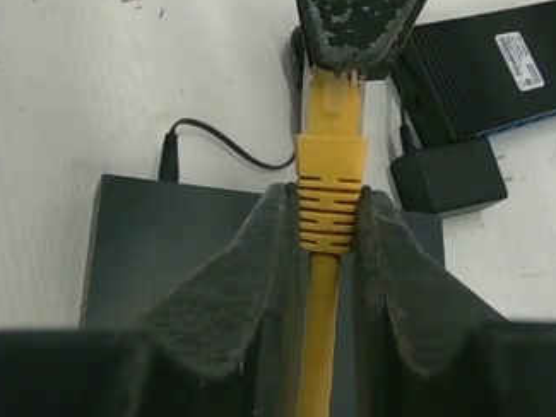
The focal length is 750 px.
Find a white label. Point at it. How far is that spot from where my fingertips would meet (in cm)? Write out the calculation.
Where the fingertips would meet: pixel (326, 206), depth ≈ 14.9 cm
White label: pixel (510, 40), depth ≈ 42.7 cm
Forward = object depth − fingertip depth = 42.7 − 14.9 = 27.8 cm
Right of the fingertips ≈ 10.0 cm
Down from the fingertips ≈ -6.1 cm
Total distance = √(forward² + right² + down²) = √(27.8² + 10.0² + (-6.1)²) = 30.2 cm
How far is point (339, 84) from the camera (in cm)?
13.8
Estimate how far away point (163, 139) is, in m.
0.342
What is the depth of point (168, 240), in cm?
29.9
